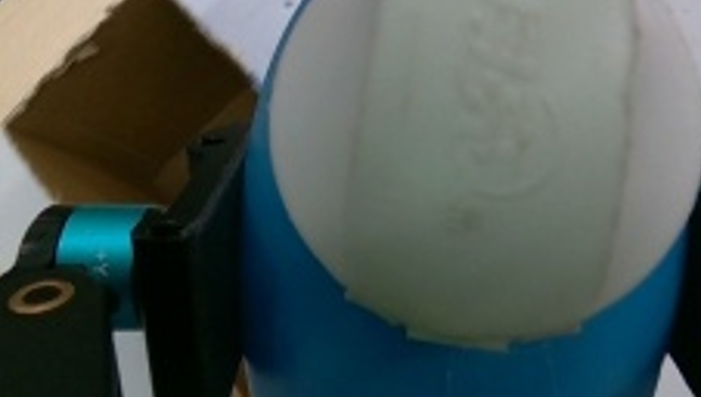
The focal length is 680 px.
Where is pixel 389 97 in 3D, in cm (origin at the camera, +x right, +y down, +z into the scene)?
(0.4, -0.9, 6.3)

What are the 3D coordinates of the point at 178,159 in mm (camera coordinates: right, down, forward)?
(-114, -26, 455)

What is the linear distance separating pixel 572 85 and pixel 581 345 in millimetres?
32

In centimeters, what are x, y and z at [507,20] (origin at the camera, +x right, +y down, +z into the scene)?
(1.4, -1.6, 6.0)

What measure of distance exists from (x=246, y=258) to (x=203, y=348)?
12mm

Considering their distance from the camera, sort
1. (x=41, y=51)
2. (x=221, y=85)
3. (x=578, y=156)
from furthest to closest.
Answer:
1. (x=41, y=51)
2. (x=221, y=85)
3. (x=578, y=156)

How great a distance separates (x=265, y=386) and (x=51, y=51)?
488 millimetres

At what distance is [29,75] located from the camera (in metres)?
0.51

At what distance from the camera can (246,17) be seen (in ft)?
1.55

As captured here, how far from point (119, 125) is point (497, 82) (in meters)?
0.35

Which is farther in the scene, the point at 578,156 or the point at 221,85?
the point at 221,85

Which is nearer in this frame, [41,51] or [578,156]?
[578,156]

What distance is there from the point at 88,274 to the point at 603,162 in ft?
0.18

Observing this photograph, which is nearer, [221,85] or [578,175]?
[578,175]

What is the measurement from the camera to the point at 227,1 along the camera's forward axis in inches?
18.73

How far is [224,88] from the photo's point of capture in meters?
0.43

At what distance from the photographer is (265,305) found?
0.281 ft

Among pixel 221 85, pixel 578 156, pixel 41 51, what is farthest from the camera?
pixel 41 51

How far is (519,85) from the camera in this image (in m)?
0.06

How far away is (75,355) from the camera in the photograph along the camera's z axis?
0.06 m

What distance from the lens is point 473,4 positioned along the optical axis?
0.197 feet

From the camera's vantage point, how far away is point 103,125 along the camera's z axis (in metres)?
0.37

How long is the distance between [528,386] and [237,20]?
43.4cm
